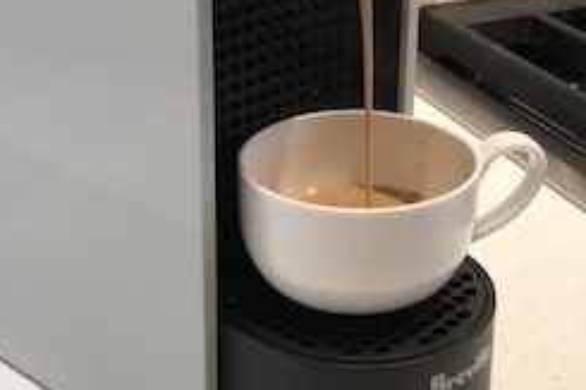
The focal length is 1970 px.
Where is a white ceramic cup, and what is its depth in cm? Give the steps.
Position in the image: (371, 235)
Opposite edges: (242, 223), (544, 180)
Span in the image = √((544 - 242)² + (223 - 180)²) = 305 px
Real span ≈ 9.6 cm
Depth = focal length × real span / span in the image = 1970 × 9.6 / 305 = 62.0 cm
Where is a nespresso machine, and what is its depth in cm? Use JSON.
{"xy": [113, 25], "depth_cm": 62.3}
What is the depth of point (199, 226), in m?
0.615
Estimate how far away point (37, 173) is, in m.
0.668
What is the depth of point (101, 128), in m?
0.638
